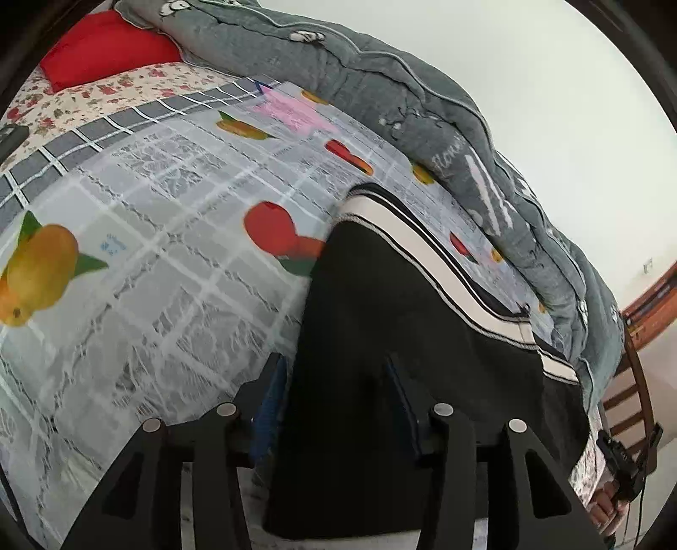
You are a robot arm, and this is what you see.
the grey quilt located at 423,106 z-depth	40.0cm
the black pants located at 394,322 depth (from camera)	15.5cm
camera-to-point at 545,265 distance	46.7cm
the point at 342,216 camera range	18.8cm
